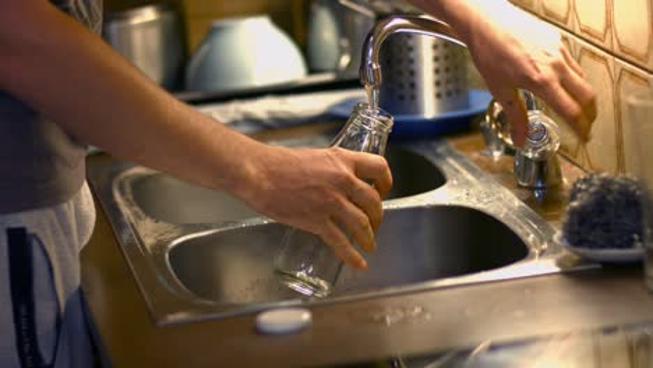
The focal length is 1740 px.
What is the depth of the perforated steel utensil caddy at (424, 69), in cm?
210.4
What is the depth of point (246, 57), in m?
2.600
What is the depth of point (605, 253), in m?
1.550
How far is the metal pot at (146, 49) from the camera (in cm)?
268.2
